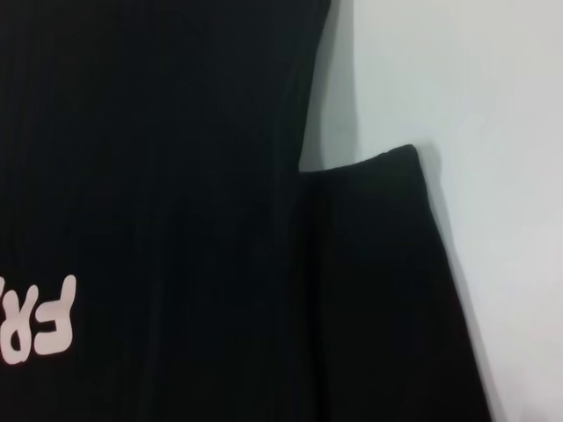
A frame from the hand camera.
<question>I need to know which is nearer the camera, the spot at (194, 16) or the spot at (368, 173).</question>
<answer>The spot at (368, 173)</answer>
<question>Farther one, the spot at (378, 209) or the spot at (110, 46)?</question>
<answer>The spot at (110, 46)</answer>
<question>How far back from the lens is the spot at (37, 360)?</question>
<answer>325 mm</answer>
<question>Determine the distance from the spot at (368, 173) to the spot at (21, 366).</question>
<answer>246 mm</answer>
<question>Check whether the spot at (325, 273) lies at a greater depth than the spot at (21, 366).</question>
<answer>No</answer>
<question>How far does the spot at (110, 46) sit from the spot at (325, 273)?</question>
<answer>248 mm</answer>
